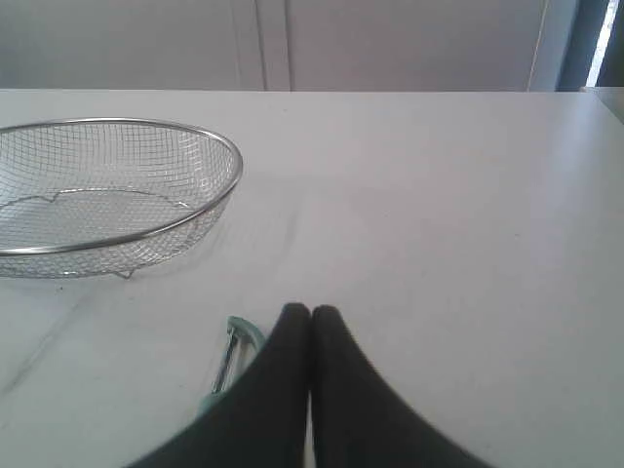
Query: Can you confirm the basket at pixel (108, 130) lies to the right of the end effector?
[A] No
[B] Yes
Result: A
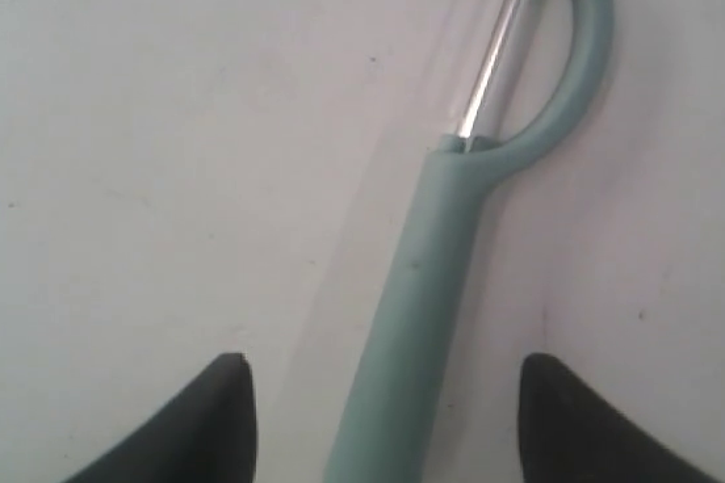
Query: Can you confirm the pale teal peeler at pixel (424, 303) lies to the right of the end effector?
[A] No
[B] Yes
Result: B
